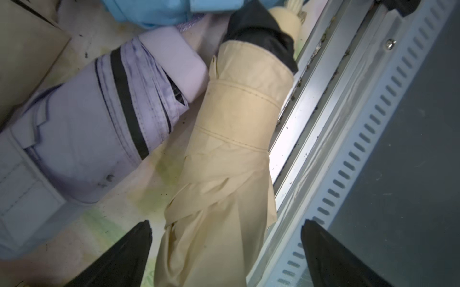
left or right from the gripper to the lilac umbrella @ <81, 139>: left
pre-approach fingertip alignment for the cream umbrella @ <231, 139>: 0.003 m right, 0.048 m up
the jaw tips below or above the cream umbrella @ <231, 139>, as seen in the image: below
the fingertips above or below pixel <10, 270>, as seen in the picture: above
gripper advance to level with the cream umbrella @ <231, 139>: 0.017 m
